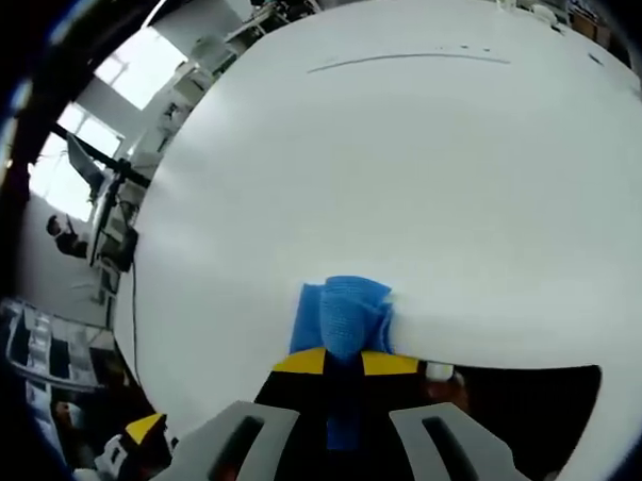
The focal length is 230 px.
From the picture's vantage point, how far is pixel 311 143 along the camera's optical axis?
0.214 meters

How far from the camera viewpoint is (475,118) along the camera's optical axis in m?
0.145

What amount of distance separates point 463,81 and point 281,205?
24.2 cm

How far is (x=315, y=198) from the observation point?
7.30 inches

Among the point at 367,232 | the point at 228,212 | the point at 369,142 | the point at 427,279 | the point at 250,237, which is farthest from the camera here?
the point at 228,212

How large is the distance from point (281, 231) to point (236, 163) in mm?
139

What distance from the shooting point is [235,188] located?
243 millimetres

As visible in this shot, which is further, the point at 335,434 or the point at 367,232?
the point at 367,232

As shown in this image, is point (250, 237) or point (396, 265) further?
point (250, 237)

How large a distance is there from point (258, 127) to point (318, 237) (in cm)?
20.7

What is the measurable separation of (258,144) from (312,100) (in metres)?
0.088

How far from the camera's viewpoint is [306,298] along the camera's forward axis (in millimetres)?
127

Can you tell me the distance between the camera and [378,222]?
0.507 ft

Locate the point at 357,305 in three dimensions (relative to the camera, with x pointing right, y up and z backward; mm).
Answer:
(17, -32, -104)

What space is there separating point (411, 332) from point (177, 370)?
0.881 ft

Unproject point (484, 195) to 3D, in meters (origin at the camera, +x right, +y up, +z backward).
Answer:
(0.115, 0.033, -0.125)

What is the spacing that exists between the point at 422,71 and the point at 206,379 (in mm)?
418

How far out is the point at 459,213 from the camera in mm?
130

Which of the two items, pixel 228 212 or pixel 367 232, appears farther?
pixel 228 212

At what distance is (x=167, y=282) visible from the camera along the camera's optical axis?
0.257 m

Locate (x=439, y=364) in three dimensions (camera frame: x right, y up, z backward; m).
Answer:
(0.067, -0.071, -0.101)

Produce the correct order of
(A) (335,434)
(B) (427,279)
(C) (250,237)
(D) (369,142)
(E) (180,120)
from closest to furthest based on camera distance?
(A) (335,434)
(B) (427,279)
(D) (369,142)
(C) (250,237)
(E) (180,120)

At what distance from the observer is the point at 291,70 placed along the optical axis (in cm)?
31.7
